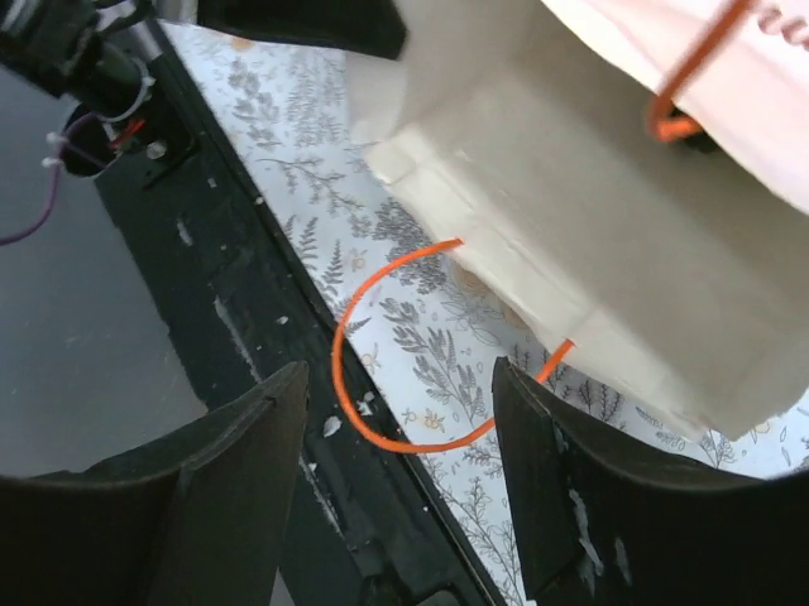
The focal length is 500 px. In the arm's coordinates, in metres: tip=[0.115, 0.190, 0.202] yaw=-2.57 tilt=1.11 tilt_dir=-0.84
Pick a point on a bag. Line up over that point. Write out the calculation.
Bag: at (636, 249)
Where the gripper would land: (492, 397)
Offset right in the image ~ 0.086 m
Offset up in the image ~ 0.072 m
Image right, in the arm's axes = (cos(yaw), sin(yaw)) = (cos(-2.57), sin(-2.57)) = (-0.841, -0.541)
Image up, in the arm's axes = (-sin(yaw), cos(yaw)) = (0.541, -0.841)
Move = offset right * image right + offset up * image up = 0.086 * (-0.841, -0.541) + 0.072 * (0.541, -0.841) = (-0.033, -0.107) m
Goal = tip + move = (0.115, 0.190) + (-0.033, -0.107) = (0.082, 0.083) m
Distance to move = sqrt((-0.033)**2 + (-0.107)**2) = 0.112 m
Lined up before moving (within 0.02 m)? 0.112 >= 0.02, so no
